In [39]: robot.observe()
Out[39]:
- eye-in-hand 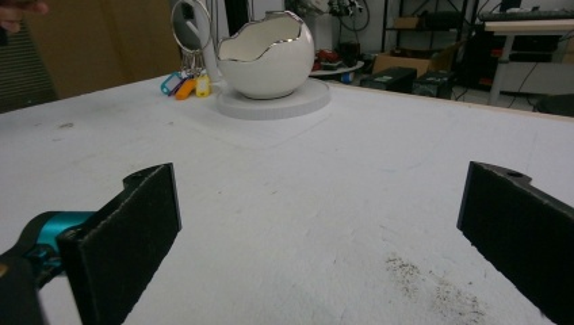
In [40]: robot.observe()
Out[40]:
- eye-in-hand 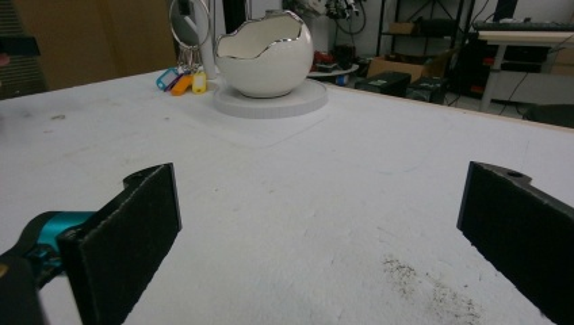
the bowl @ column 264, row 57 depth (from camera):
34.9cm
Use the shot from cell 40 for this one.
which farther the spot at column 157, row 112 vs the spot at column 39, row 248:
the spot at column 157, row 112
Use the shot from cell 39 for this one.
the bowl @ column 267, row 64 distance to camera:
35.4cm
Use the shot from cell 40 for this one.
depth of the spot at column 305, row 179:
24.5cm
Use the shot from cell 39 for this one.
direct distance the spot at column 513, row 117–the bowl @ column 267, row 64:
28.5cm
